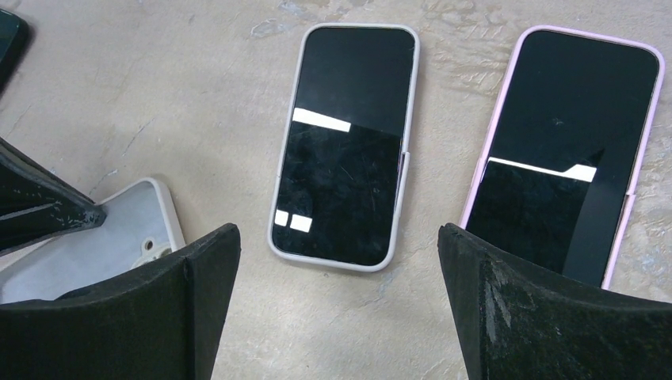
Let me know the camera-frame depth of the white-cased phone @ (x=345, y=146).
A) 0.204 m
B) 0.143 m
A
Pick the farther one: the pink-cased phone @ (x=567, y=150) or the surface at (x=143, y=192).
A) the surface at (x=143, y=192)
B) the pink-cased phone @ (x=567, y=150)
A
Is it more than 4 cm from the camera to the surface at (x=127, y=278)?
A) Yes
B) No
A
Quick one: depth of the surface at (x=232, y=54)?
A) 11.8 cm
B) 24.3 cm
B
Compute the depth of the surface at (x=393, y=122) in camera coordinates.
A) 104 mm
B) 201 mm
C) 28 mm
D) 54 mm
B
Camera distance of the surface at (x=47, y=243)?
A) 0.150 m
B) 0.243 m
B
